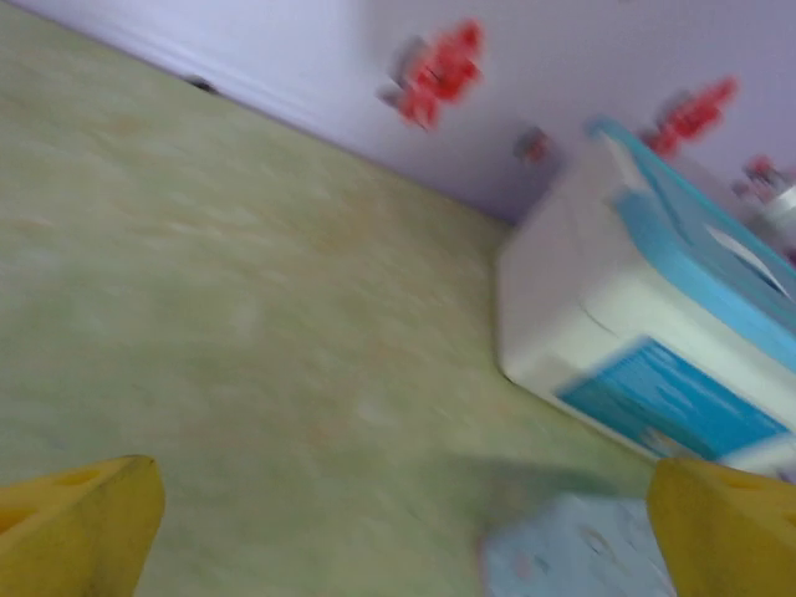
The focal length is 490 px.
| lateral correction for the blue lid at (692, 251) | right |
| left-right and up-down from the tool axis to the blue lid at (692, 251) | right by 18.5 centimetres / down by 5.5 centimetres |
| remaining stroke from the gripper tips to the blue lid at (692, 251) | 22.5 centimetres |
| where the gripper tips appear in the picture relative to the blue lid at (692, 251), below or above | below |
